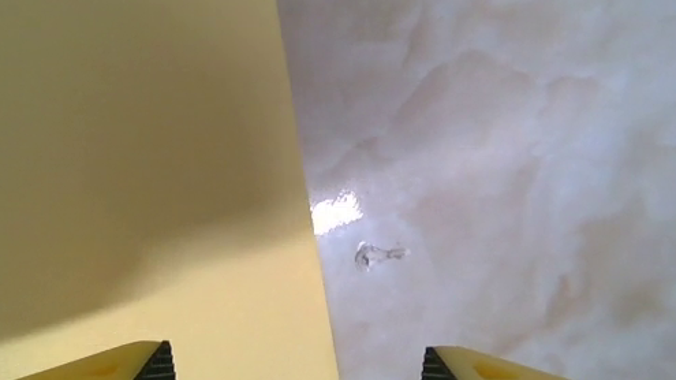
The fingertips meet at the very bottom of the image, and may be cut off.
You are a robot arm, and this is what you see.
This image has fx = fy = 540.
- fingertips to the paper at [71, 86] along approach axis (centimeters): 2.4
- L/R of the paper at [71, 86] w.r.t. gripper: left
